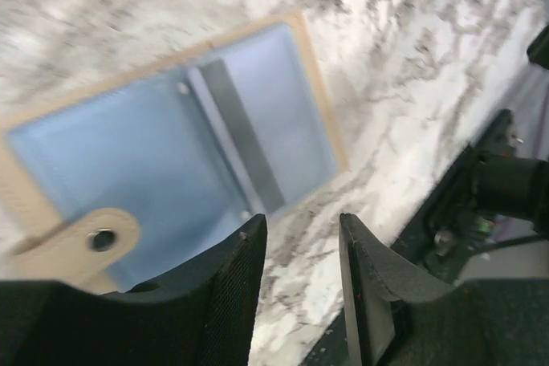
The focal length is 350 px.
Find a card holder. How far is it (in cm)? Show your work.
Position in the image: (192, 145)
Edge pixels: (19, 220), (328, 105)
Apparent size = √((328 - 19)² + (220 - 105)²) = 330 px
True size ≈ 16.4 cm
Depth = focal length × true size / apparent size = 350 × 16.4 / 330 = 17.4 cm
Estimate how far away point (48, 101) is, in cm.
13.0
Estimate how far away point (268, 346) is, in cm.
22.3
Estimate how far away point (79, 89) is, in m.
0.136
